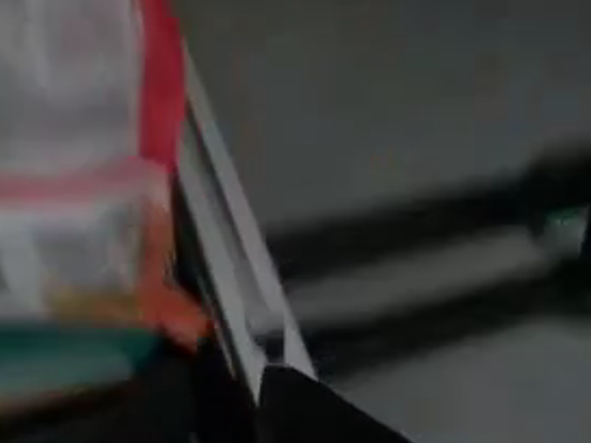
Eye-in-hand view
From the viewpoint, pixel [421, 273] is farther than pixel [217, 141] by approximately 12.8 cm.
From the viewpoint, pixel [403, 206] is farther than pixel [198, 275] by approximately 12.8 cm.
From the viewpoint, pixel [330, 61] is farther than pixel [204, 204] by approximately 9.3 cm.
The distance of pixel [403, 206] from pixel [421, 273] is about 3.4 cm.
Measured in 3D, the distance from pixel [397, 282] to pixel [198, 275] is 15.2 cm.
